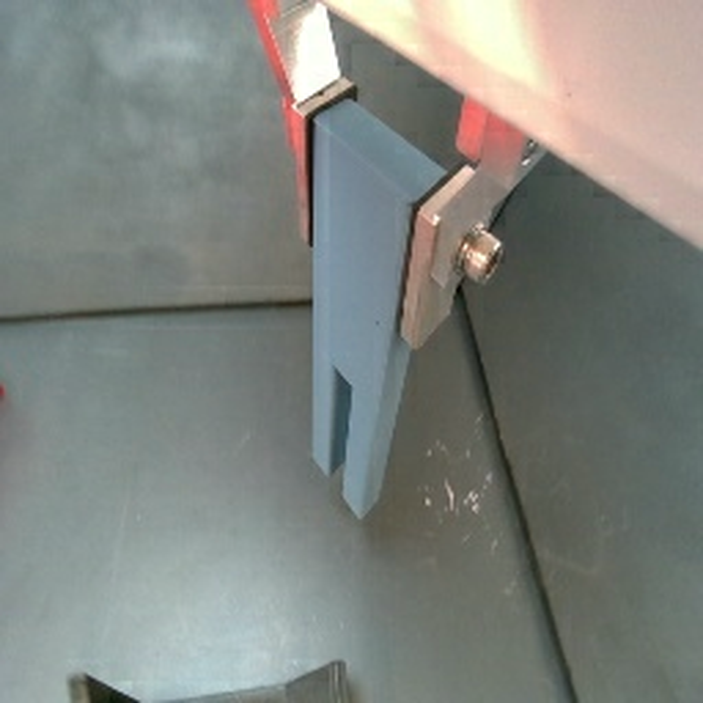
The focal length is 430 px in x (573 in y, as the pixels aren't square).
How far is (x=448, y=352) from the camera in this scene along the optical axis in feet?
1.096

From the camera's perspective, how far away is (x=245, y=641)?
23.6 cm

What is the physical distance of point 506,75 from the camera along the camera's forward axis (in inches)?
2.71

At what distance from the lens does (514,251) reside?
325 millimetres

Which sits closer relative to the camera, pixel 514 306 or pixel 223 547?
pixel 223 547

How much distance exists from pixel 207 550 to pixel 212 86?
0.808ft

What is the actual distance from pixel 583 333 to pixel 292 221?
21.4cm

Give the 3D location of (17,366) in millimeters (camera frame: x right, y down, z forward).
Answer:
(-242, 7, 317)

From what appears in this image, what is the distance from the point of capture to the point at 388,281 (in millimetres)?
127

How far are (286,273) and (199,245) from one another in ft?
0.228

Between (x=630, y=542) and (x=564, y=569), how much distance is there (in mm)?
35

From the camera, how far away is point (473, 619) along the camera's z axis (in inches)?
9.59

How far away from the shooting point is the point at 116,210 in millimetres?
325

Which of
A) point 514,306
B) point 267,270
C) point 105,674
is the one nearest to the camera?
point 105,674

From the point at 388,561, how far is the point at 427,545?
1.00 inches

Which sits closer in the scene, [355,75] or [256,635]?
[256,635]

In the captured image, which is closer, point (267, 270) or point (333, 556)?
point (333, 556)

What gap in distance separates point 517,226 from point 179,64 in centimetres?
26.9

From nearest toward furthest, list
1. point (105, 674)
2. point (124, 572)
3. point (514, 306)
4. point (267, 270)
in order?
point (105, 674) < point (124, 572) < point (514, 306) < point (267, 270)

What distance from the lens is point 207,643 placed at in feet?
0.769

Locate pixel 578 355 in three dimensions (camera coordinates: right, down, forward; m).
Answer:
(0.147, 0.000, 0.267)

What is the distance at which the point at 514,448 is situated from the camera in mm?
278

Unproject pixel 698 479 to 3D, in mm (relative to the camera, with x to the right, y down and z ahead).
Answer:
(174, 46, 208)
